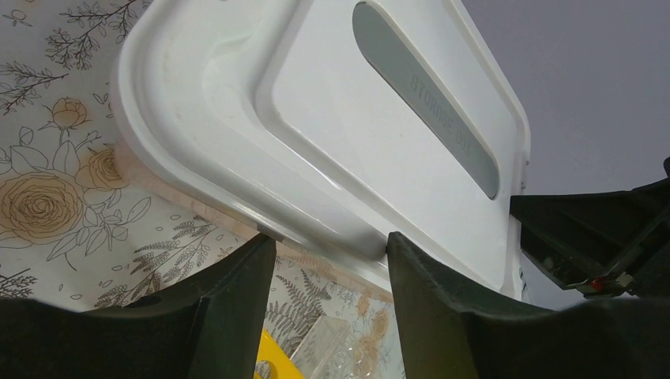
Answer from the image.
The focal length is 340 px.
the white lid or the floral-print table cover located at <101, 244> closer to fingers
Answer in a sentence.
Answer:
Checking the white lid against the floral-print table cover, the one nearer my gripper is the white lid.
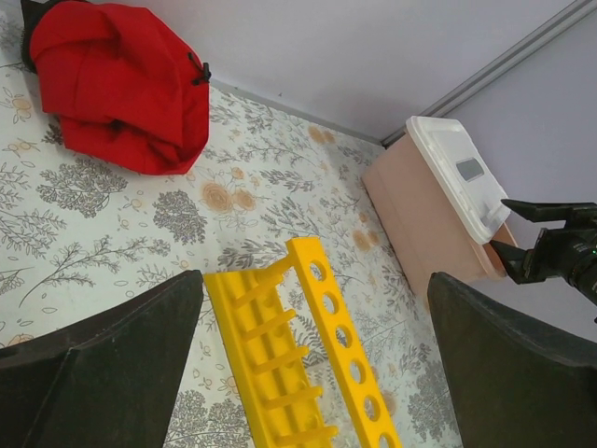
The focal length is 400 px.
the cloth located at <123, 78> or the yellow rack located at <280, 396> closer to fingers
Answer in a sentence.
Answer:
Checking the cloth located at <123, 78> against the yellow rack, the one nearer my gripper is the yellow rack.
